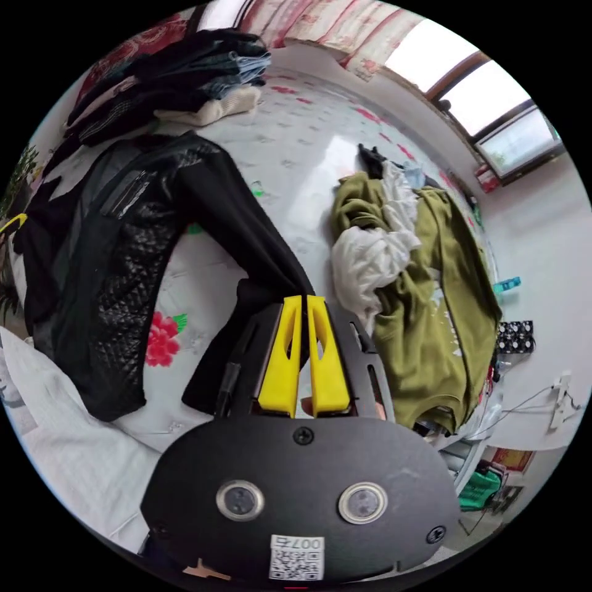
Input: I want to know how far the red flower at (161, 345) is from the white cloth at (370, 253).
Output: about 430 mm
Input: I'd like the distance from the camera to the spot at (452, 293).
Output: about 427 mm
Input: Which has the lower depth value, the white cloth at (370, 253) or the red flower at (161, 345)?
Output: the red flower
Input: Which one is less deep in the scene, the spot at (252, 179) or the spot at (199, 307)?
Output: the spot at (199, 307)
